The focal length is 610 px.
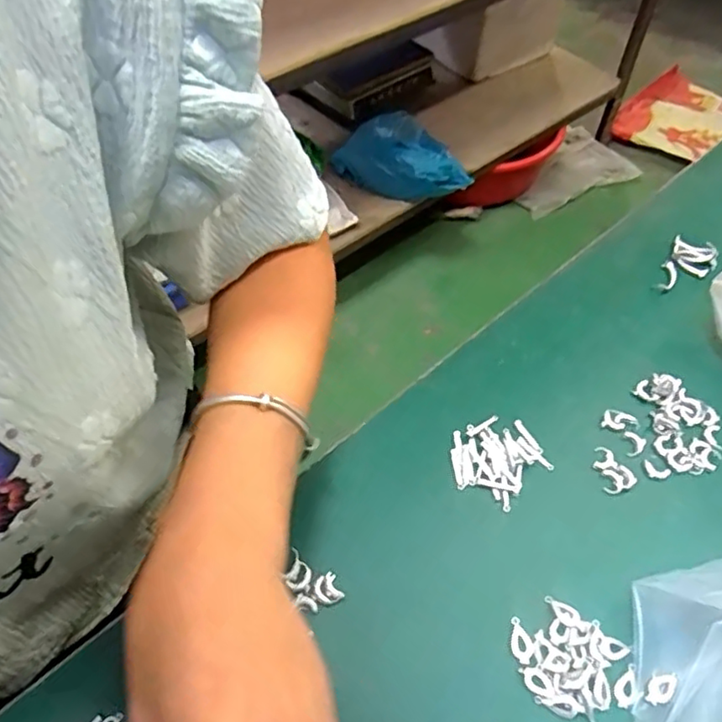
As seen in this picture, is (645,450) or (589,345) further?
(589,345)

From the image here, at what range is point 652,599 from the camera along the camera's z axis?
30.3 cm

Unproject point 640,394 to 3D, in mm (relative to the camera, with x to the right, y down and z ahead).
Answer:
(174, 21, 385)

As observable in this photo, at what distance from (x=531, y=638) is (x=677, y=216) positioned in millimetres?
353

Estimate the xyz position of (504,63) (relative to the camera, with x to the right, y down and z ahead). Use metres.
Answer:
(0.351, -0.730, 1.515)

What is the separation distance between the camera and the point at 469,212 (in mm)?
1523

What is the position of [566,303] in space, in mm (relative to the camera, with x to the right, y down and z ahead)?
(147, -41, 441)

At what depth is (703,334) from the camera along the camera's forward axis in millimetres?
415

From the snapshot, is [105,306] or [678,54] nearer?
[105,306]

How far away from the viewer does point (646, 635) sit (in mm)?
297

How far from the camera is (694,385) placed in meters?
0.39

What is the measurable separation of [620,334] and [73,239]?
1.135 feet

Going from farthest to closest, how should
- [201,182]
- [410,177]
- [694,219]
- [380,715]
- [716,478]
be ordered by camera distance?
[410,177] → [694,219] → [716,478] → [380,715] → [201,182]

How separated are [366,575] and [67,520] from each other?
146mm

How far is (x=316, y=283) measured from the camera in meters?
0.34

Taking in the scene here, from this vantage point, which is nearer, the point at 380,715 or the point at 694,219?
the point at 380,715

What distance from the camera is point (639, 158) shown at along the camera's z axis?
1.68 metres

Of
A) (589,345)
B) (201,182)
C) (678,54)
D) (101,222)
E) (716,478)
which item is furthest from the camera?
(678,54)

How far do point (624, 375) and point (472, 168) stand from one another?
1046mm

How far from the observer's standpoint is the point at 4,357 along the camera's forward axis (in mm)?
188

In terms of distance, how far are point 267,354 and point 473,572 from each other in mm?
155

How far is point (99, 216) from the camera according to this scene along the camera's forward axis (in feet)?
0.71

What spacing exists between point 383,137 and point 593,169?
69.2 centimetres
